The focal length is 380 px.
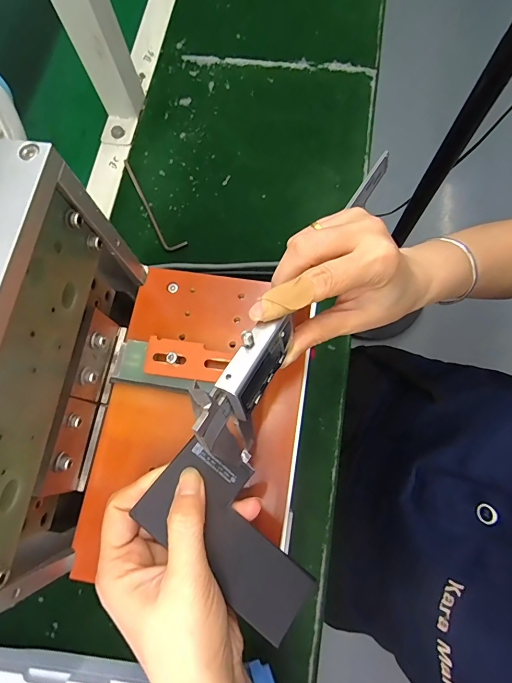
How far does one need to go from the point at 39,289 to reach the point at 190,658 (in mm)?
195

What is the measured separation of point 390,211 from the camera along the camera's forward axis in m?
0.85

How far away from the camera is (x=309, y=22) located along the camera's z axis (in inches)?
20.69

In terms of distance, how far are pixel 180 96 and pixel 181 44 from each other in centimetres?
9.5

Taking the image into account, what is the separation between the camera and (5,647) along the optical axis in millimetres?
335

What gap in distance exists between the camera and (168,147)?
1.579 ft

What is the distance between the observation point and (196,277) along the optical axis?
12.15 inches

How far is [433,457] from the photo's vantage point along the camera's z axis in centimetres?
28.8

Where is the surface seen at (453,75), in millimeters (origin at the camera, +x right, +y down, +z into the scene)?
(300, -405, 576)

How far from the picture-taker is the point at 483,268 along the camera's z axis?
32.1cm

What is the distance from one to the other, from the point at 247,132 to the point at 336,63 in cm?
15.6

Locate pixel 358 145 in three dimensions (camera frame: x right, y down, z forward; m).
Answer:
(0.125, -0.240, 0.464)

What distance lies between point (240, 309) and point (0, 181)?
169mm

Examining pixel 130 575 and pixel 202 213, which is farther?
pixel 202 213

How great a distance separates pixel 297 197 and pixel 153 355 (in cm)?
27.8

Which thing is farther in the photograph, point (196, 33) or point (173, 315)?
point (196, 33)

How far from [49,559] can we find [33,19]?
65.0cm

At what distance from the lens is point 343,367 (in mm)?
399

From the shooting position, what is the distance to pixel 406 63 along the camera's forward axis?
0.60 metres

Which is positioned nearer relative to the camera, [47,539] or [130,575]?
[130,575]

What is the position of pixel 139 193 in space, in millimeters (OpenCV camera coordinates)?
(-144, -183, 468)

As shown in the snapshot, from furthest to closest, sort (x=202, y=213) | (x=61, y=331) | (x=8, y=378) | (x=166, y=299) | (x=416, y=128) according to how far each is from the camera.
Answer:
(x=416, y=128)
(x=202, y=213)
(x=166, y=299)
(x=61, y=331)
(x=8, y=378)

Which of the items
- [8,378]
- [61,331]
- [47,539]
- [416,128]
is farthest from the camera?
[416,128]
